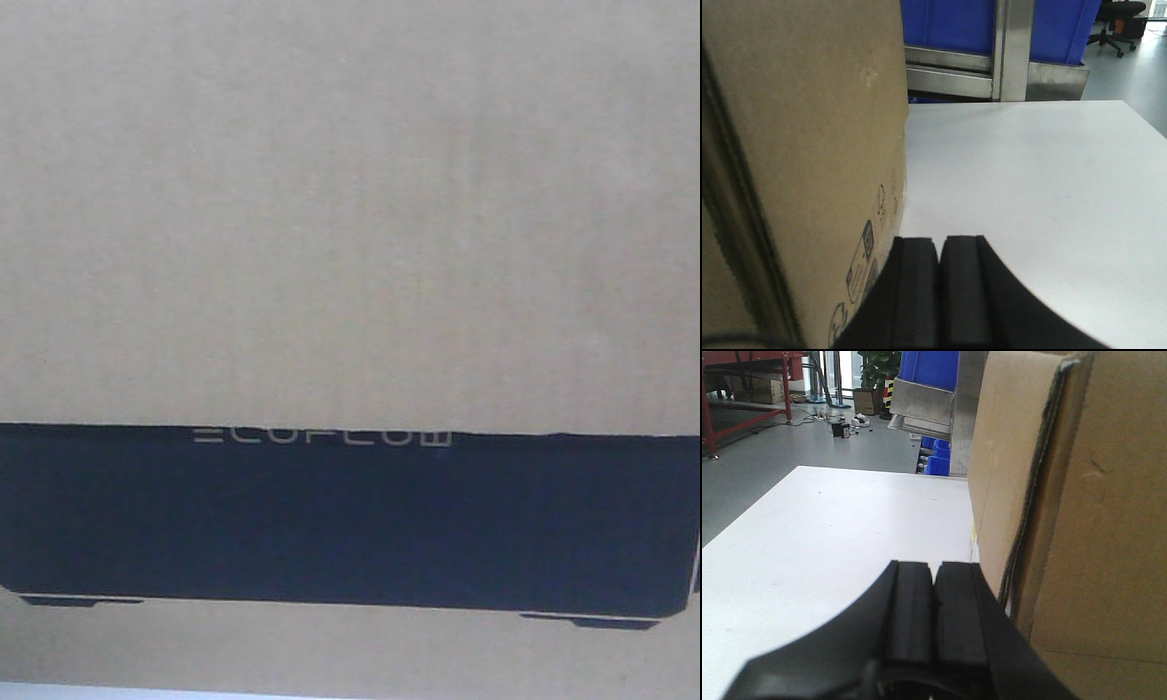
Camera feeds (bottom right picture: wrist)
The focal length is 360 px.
<question>Give me the depth of the point at (959, 446).</question>
<answer>0.735 meters.</answer>
<question>which one is more distant the brushed-steel shelf at (926, 405) or the smooth white table at (847, 540)</question>
<answer>The brushed-steel shelf.</answer>
<question>What's the distance between the box at (1094, 532) and the smooth white table at (847, 540)?</question>
<answer>0.394 meters.</answer>
<question>what is distance of the box at (1094, 532) to the camera</question>
<answer>0.146 meters.</answer>
<question>Where along the depth axis is the point at (854, 501), counting from the camera?</question>
<answer>0.612 meters.</answer>
<question>Depth estimate for the point at (997, 458), please.</question>
<answer>0.234 meters.</answer>
<question>How far does the point at (828, 491) lie from the point of view of this shot?</question>
<answer>0.646 meters.</answer>
